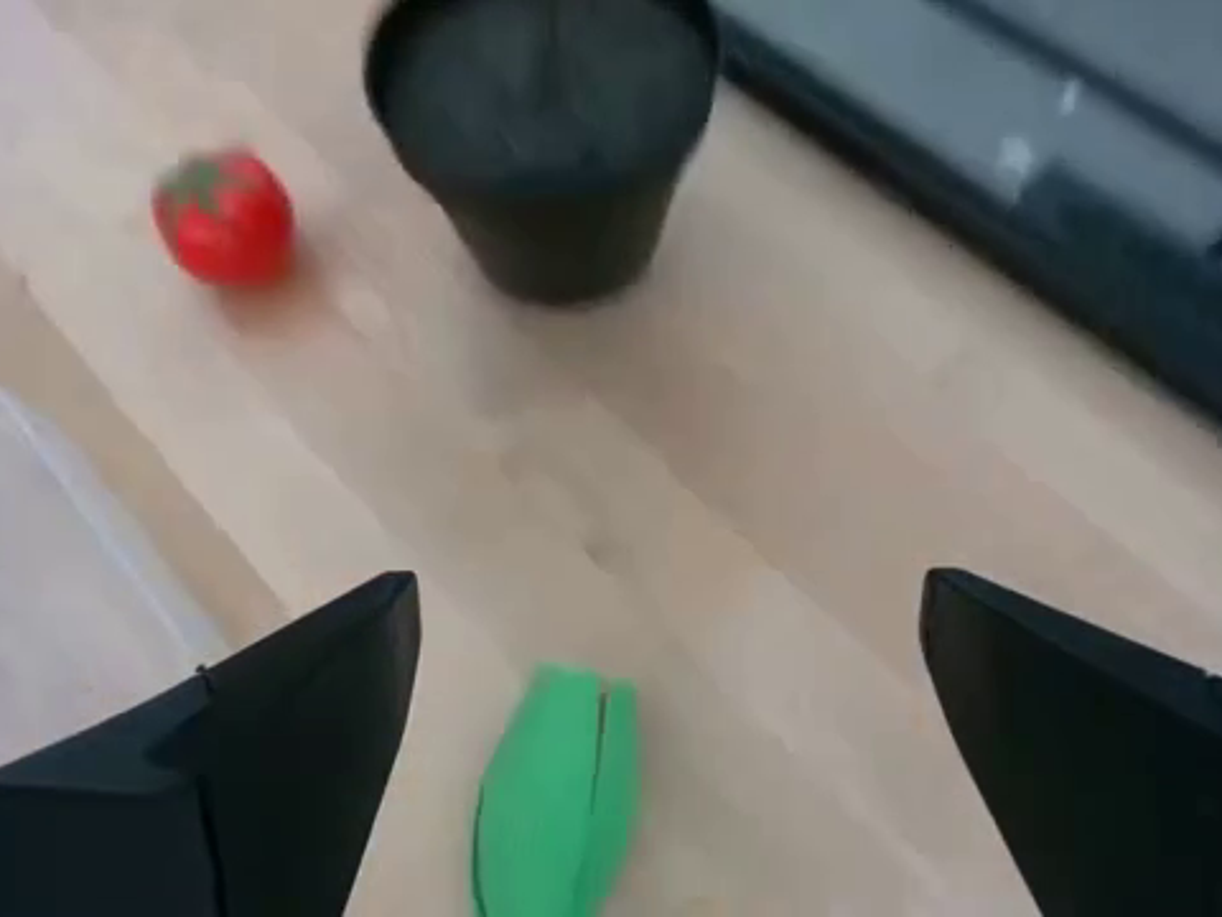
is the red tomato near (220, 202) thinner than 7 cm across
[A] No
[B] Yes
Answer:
B
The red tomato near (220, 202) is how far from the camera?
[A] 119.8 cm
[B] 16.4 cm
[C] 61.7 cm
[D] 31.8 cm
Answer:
D
